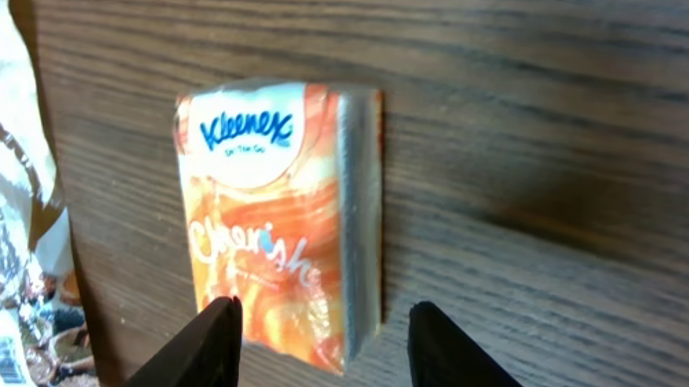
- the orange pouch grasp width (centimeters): 5.5
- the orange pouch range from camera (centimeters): 10.8
